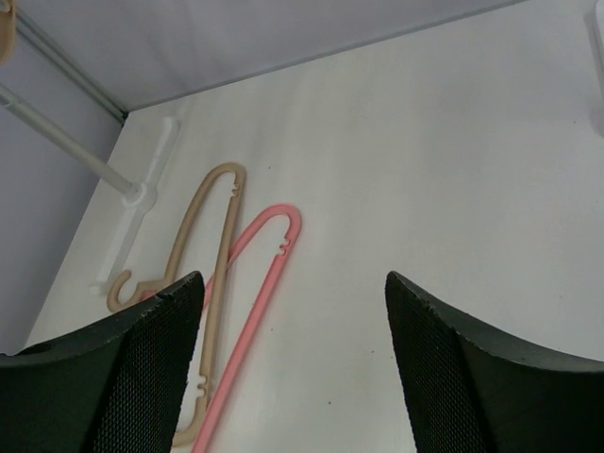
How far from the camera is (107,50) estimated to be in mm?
760

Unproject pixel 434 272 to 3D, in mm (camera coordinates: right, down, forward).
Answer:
(146, 47, 407)

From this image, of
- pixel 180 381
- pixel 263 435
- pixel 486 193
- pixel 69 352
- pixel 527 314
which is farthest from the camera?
pixel 486 193

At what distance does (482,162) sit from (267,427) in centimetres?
39.6

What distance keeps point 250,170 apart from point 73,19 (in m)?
0.48

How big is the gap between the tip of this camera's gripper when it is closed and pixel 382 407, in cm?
27.9

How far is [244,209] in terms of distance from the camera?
569 mm

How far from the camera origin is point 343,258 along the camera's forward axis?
461 mm

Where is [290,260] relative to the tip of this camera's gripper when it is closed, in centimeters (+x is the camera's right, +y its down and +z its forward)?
(-1.2, 2.0, 34.3)

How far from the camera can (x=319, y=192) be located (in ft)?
1.73

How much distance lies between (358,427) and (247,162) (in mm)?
425

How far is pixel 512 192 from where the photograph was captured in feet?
1.36

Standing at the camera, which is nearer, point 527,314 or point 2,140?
point 527,314

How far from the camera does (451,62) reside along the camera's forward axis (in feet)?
1.78

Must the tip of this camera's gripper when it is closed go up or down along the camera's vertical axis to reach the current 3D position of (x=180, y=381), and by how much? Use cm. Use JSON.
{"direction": "down", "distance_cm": 3.0}

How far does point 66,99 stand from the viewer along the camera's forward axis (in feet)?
2.63

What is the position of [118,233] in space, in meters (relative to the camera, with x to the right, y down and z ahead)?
(-0.319, 0.007, 0.639)

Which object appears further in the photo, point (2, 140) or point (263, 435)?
point (2, 140)

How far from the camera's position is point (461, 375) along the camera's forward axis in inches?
3.13

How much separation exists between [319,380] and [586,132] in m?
0.41

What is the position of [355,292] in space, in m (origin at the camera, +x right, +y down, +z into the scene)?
(0.063, 0.073, 0.434)

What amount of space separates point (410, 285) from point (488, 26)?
0.58m

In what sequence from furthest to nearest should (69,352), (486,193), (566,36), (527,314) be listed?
(566,36)
(486,193)
(527,314)
(69,352)

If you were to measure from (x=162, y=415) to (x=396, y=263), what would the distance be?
1.174 feet

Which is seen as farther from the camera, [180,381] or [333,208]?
[333,208]

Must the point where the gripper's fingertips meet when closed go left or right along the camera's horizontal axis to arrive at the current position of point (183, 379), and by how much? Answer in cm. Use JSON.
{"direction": "left", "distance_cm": 3.6}

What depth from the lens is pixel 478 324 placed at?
0.307 ft
